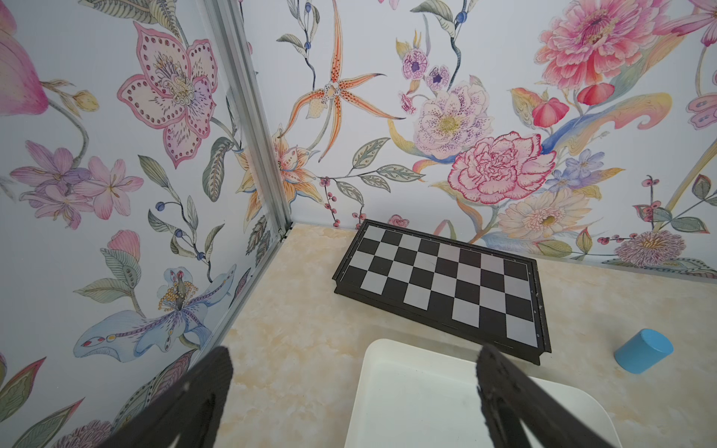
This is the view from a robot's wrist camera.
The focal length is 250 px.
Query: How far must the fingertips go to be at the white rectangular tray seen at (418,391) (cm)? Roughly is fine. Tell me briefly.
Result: approx 29cm
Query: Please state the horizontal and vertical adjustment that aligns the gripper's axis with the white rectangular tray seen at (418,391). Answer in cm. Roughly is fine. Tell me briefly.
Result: Shift 8cm right and 25cm down.
